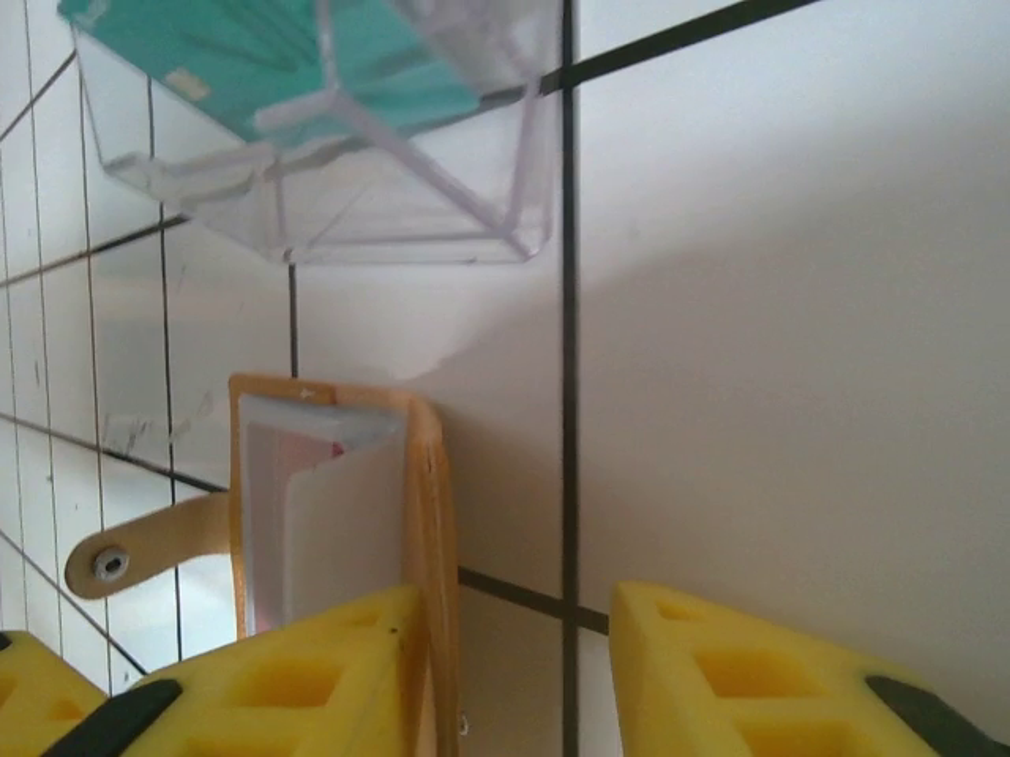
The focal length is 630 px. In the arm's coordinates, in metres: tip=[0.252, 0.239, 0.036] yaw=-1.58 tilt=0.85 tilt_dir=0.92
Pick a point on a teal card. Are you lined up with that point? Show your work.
Teal card: at (269, 55)
Going straight down, the gripper lands at: (614, 575)
Gap right in the image ~ -0.056 m
Gap up in the image ~ 0.101 m
Image right, in the arm's axes = (cos(yaw), sin(yaw)) = (cos(-1.58), sin(-1.58)) = (-0.009, -1.000)
Image up, in the arm's axes = (-sin(yaw), cos(yaw)) = (1.000, -0.009)
Move = gap right * image right + gap up * image up = -0.056 * (-0.009, -1.000) + 0.101 * (1.000, -0.009) = (0.102, 0.055) m
Goal = tip + move = (0.252, 0.239) + (0.102, 0.055) = (0.354, 0.294) m
Length of the move = sqrt(0.102**2 + 0.055**2) = 0.116 m
Lined up (within 0.02 m)? 0.116 >= 0.02, so no
